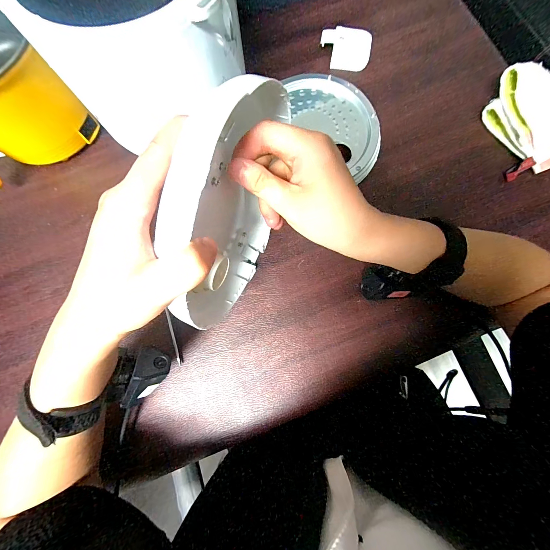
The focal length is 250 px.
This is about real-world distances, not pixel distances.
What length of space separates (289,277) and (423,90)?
379 mm

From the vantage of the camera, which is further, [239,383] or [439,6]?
[439,6]

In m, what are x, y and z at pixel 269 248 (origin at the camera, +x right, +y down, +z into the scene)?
(-0.008, -0.037, 0.346)

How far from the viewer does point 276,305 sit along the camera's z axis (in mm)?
332

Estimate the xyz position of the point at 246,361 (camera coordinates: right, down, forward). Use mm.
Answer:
(-36, 109, 320)

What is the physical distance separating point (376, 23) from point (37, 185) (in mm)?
613

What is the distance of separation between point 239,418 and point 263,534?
113 mm

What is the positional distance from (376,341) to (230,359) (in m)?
0.190

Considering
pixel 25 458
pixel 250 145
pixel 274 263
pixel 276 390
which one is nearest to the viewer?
pixel 250 145

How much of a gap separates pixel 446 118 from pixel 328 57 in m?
0.212

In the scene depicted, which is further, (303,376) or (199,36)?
(303,376)

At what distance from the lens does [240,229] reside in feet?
0.938

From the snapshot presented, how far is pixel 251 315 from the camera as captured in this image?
33.0cm

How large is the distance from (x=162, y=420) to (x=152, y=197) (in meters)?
0.281

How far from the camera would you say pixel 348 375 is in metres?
0.321

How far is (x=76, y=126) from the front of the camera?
353mm

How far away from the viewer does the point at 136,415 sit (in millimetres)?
306

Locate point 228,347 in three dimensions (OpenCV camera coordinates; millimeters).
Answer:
(-60, 93, 324)

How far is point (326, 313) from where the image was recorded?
0.330 metres

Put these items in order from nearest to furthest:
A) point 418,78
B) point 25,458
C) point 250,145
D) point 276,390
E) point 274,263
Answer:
point 250,145 < point 25,458 < point 276,390 < point 274,263 < point 418,78

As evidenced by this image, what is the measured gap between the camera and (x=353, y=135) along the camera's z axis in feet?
1.211

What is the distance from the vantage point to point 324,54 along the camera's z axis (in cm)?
41.3

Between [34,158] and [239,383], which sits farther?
[34,158]
